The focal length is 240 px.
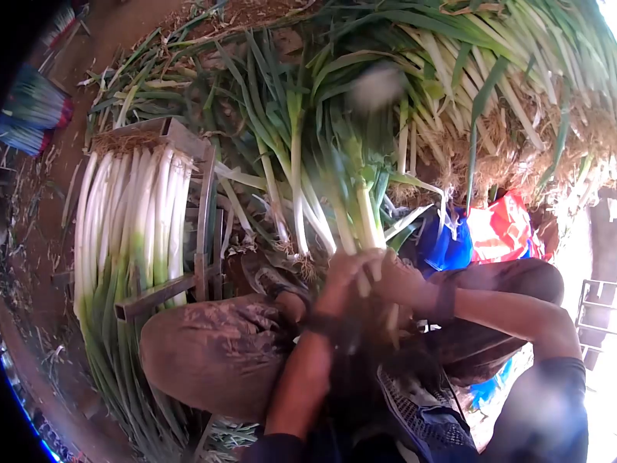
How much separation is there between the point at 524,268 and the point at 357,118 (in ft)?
1.872

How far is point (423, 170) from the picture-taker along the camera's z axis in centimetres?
67.6

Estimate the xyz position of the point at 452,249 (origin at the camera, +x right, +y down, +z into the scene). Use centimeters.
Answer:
(41.9, 5.3, 60.1)

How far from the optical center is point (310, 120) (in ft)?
2.105

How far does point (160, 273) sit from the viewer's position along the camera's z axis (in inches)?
16.19

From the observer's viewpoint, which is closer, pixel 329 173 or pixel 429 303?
pixel 429 303

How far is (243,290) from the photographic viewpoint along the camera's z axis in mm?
692

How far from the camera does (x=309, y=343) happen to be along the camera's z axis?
0.343m

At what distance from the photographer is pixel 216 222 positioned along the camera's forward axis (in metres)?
0.666

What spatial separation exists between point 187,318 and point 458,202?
0.815m

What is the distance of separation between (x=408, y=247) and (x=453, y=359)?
412 millimetres

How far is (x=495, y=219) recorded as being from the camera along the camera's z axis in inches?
24.96

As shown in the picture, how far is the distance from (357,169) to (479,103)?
1.169 feet

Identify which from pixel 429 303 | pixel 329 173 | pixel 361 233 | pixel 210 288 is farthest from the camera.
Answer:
pixel 210 288

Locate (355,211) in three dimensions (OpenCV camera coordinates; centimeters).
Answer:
(10.3, -4.4, 51.4)

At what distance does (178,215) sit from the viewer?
471 millimetres

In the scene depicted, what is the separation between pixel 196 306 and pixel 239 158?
0.542m

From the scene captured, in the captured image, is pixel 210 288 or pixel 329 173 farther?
pixel 210 288

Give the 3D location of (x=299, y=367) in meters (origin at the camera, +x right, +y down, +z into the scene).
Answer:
(-0.020, 0.207, 0.322)

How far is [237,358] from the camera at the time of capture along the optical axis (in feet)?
0.901

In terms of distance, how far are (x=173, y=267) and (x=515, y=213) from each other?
3.572ft

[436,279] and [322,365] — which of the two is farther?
[436,279]

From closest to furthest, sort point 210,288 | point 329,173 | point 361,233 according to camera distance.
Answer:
point 361,233
point 329,173
point 210,288
